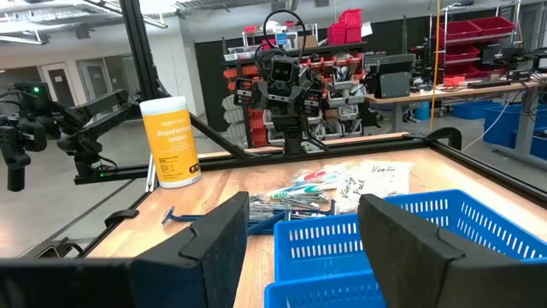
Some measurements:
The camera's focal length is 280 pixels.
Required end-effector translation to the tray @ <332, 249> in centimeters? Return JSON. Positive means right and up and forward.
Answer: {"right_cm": 6.3, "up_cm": -18.7, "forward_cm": 20.1}
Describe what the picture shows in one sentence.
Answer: A robot workstation in a workshop has a wooden table with blue plastic baskets, a pile of small items and a white and yellow container, with robot arms and red bins behind it.
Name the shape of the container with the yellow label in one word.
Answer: Cylindrical
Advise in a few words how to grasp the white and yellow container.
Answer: Grip around its sides, keeping it upright.
